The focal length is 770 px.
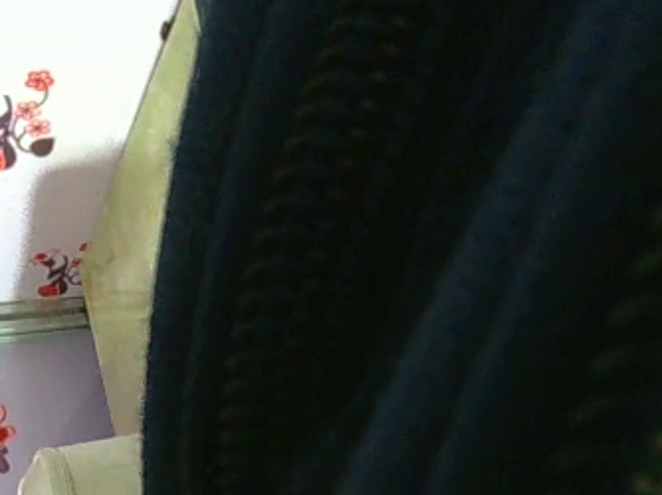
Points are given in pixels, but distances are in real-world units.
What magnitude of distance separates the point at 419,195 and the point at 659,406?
0.030 meters

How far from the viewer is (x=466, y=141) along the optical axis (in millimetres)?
72

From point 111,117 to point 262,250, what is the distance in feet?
1.818

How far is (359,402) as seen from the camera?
0.239 feet

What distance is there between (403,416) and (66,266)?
0.753m

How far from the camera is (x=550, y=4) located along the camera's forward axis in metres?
0.068

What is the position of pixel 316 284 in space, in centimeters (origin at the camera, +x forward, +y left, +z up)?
(7.0, 0.1, -0.3)

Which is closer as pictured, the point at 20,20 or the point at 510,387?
the point at 510,387

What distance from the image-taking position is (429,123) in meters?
0.072

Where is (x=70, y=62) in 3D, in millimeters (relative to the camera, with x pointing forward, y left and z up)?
(524, 178, 127)

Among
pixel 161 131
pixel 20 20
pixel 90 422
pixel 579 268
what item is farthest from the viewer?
pixel 90 422

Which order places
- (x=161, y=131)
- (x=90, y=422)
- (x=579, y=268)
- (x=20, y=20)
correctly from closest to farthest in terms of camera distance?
1. (x=579, y=268)
2. (x=20, y=20)
3. (x=161, y=131)
4. (x=90, y=422)

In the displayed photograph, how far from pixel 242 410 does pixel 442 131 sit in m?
0.031

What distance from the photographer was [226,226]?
0.070m

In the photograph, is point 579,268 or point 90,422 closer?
point 579,268

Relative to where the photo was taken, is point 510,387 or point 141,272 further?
point 141,272

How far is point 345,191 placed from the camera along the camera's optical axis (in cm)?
7.0

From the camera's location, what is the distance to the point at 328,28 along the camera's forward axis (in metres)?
0.069

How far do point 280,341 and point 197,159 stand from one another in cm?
1.9

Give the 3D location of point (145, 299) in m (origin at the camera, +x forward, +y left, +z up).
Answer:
(0.603, 0.148, -0.041)

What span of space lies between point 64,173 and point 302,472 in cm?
60.3

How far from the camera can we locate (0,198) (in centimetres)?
62.8

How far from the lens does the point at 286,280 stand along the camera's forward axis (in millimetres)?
70
